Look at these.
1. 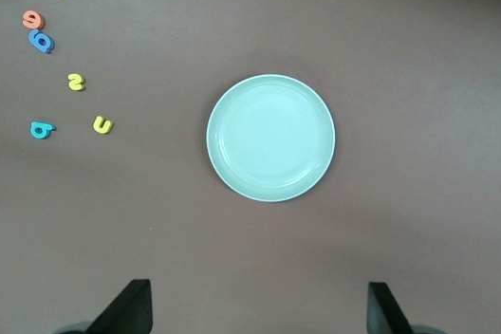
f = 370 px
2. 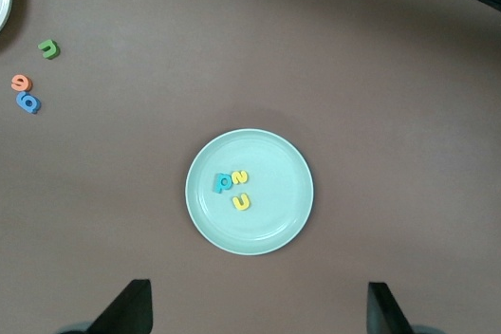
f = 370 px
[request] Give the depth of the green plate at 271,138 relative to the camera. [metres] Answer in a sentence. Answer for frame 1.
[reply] The depth is 0.589m.
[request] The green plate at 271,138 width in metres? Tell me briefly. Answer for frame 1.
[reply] roughly 0.201m
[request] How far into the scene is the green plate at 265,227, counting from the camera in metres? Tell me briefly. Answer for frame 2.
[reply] Maybe 0.594m.
